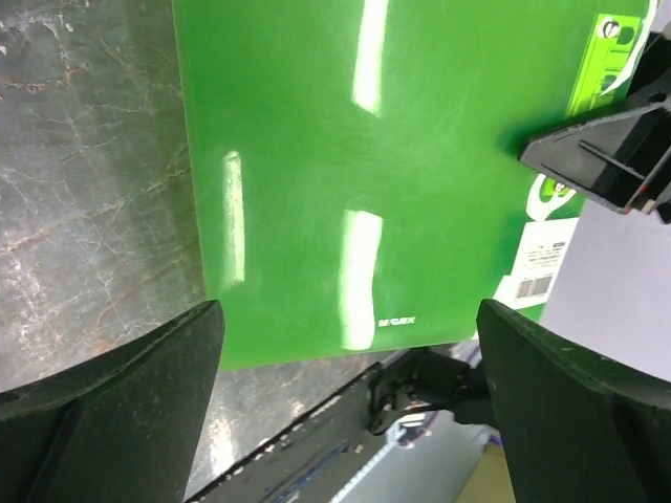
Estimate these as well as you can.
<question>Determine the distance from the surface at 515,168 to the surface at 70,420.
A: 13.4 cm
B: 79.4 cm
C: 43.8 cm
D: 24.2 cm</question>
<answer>D</answer>
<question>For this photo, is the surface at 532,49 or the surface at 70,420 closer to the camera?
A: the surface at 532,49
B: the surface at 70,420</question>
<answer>B</answer>
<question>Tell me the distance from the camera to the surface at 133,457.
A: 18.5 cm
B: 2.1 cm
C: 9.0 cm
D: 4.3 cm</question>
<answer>C</answer>
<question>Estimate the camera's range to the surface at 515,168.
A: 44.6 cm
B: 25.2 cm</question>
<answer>B</answer>
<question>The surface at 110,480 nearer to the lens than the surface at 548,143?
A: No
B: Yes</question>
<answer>B</answer>
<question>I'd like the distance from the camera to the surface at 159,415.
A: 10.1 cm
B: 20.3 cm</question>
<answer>A</answer>
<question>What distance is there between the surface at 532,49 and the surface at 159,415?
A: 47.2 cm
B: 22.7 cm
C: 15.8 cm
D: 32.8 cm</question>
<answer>B</answer>
